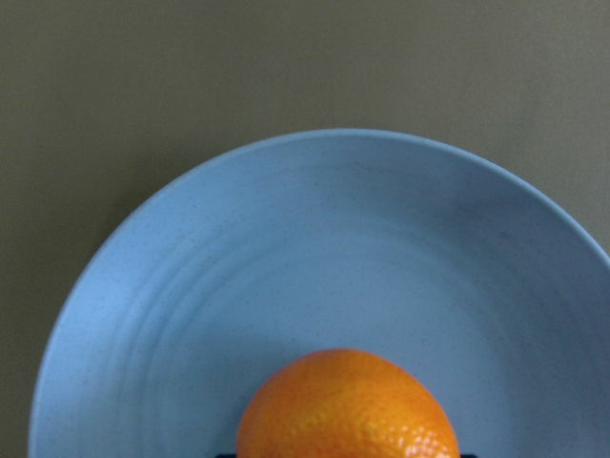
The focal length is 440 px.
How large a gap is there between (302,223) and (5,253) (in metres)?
0.135

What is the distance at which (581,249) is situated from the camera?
15.4 cm

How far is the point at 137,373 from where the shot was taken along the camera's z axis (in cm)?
17.6

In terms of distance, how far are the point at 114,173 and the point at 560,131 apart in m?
0.195

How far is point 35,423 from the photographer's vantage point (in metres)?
0.156

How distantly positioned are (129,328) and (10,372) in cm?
6.7

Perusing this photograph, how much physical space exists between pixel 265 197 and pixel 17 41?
0.145 meters

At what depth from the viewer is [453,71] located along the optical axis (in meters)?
0.192

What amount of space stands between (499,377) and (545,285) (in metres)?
0.040

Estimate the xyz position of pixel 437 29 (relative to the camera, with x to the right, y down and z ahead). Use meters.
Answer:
(0.058, -0.087, 0.194)

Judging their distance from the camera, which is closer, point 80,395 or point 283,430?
point 283,430

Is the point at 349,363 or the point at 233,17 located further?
the point at 233,17

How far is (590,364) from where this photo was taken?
0.161 metres

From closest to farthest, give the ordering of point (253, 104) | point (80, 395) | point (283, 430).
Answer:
point (283, 430), point (80, 395), point (253, 104)

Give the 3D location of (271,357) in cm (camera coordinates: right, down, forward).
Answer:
(-1.4, 5.4, 18.2)

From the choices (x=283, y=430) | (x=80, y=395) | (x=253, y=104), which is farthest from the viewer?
(x=253, y=104)

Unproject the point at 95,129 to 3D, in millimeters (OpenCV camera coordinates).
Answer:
(-95, -45, 200)

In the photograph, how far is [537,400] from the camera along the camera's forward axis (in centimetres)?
17.0

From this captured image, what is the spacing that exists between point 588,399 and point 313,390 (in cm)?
10.9

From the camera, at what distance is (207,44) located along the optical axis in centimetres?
20.0

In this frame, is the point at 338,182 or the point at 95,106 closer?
the point at 338,182

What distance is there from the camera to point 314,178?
17.0cm

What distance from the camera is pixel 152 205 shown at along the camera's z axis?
0.161 metres
